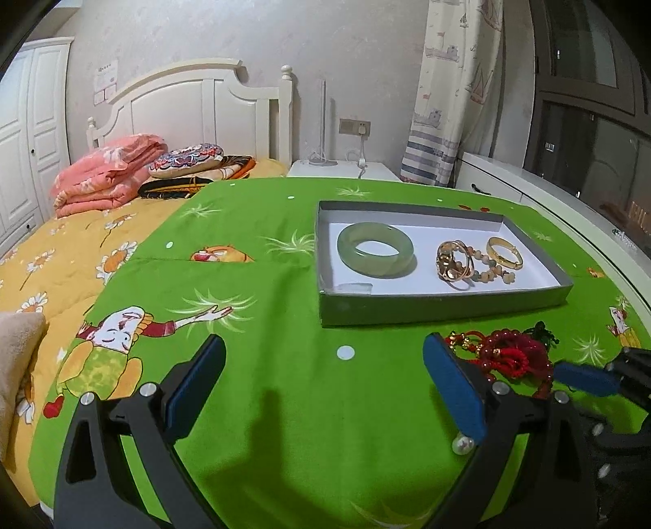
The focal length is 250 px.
checking depth order, the spot at pixel 215,453 or the spot at pixel 424,170 nearer the camera? -> The spot at pixel 215,453.
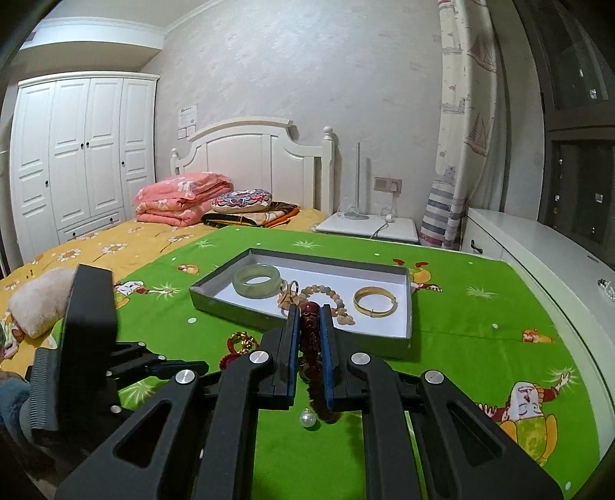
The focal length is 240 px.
checking depth order, the spot at pixel 153,215 or the spot at pixel 314,68 nearer the camera? -> The spot at pixel 314,68.
